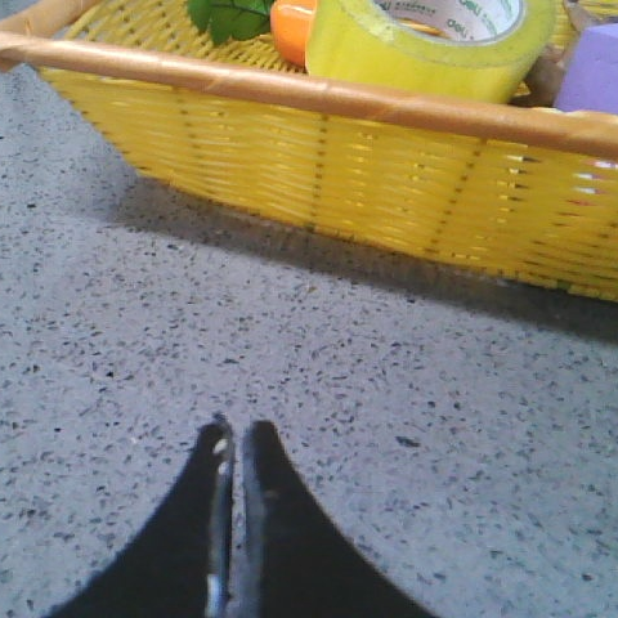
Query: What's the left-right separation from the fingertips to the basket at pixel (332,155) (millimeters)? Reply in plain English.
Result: The lateral move that lines the hand up with the basket at pixel (332,155) is 32 millimeters to the right.
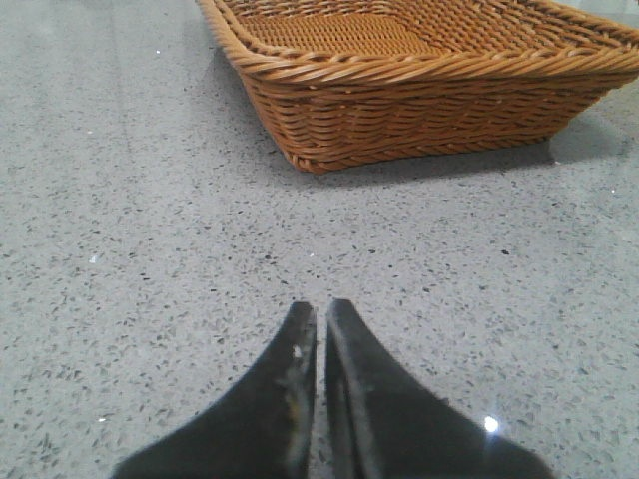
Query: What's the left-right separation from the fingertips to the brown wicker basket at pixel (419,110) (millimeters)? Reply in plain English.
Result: The lateral move that lines the hand up with the brown wicker basket at pixel (419,110) is 50 millimeters to the right.
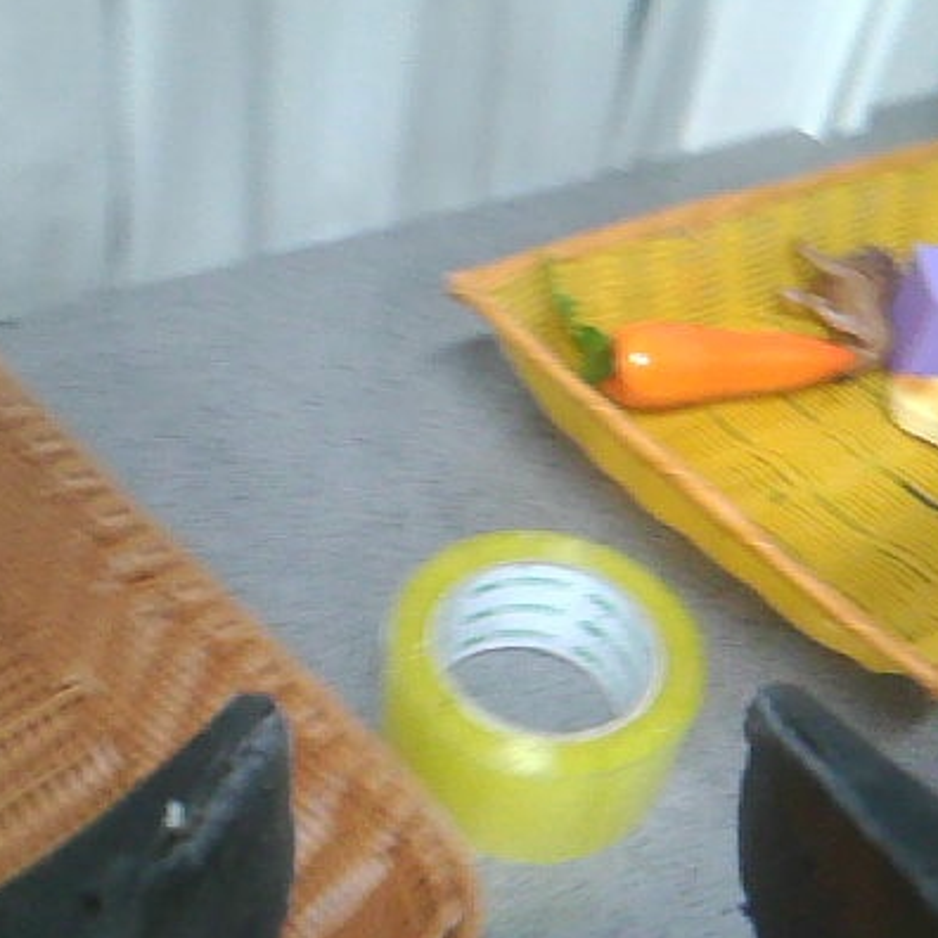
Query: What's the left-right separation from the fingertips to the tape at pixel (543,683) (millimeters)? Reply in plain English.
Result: The lateral move that lines the hand up with the tape at pixel (543,683) is 15 millimeters to the right.
